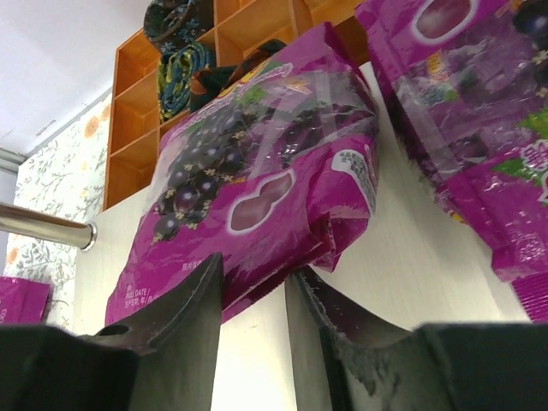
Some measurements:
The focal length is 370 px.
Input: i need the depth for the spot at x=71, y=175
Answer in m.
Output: 0.556 m
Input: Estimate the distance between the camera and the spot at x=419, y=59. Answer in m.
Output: 0.160 m
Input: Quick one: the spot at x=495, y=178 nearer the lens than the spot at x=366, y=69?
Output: yep
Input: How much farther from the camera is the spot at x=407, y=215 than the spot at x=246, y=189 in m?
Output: 0.040 m
